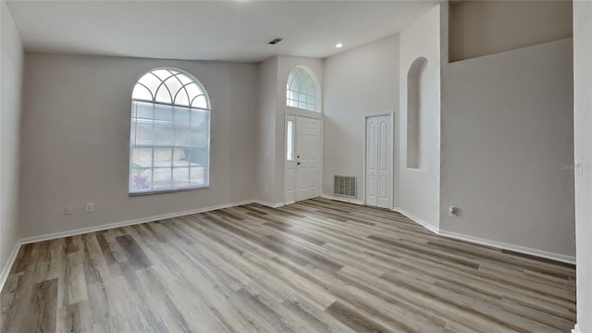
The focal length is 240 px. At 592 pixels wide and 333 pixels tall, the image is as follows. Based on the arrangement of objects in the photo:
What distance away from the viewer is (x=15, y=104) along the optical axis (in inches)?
104

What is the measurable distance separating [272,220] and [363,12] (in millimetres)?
3545

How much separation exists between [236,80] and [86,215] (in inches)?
136

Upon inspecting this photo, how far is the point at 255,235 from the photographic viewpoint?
3338 mm

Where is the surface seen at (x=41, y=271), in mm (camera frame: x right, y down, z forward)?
(-2505, 1032, 2320)

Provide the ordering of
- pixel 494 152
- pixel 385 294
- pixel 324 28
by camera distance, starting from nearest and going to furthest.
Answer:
1. pixel 385 294
2. pixel 494 152
3. pixel 324 28

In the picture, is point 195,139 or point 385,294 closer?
point 385,294

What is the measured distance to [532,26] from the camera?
9.98ft

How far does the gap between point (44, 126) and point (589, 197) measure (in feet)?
17.6

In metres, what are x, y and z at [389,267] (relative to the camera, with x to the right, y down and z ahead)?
(0.96, 1.03, 2.41)

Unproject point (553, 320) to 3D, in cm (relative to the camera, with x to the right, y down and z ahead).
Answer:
(182, 109, 167)

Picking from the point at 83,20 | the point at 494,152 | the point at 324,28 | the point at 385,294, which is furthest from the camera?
the point at 324,28

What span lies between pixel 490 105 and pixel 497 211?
1.36m

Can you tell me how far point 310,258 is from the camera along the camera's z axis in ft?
8.63

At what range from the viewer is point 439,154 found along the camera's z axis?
3.43 metres

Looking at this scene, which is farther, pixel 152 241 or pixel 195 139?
pixel 195 139

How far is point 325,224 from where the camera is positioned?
3.84m

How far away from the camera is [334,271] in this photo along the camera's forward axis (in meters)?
2.35

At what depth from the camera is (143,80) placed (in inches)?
154

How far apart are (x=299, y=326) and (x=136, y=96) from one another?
4094 mm

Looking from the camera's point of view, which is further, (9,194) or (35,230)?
(35,230)

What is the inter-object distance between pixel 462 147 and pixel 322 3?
2.71m

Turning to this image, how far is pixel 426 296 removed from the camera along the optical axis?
1938 millimetres
